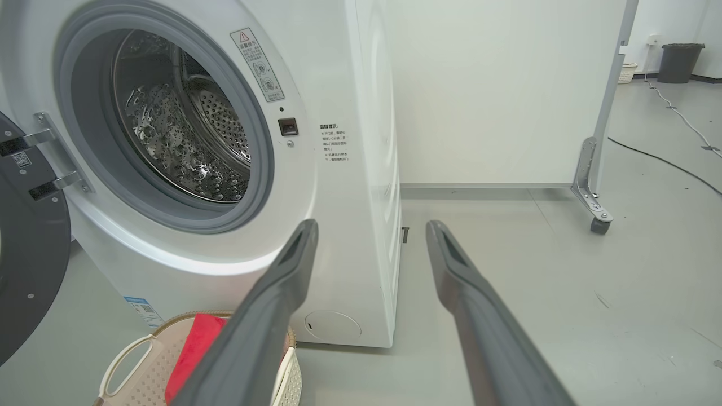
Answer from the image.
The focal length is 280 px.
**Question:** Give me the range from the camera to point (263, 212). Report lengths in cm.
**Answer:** Depth: 41.3 cm.

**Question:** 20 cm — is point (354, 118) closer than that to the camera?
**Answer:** No.

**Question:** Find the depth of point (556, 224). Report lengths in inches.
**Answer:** 32.7 in or so.

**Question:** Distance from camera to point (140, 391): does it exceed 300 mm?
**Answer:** Yes.

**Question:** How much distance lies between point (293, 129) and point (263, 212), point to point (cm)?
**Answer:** roughly 14.0 cm

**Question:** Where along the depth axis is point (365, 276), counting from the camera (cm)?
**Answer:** 43.2 cm or so.

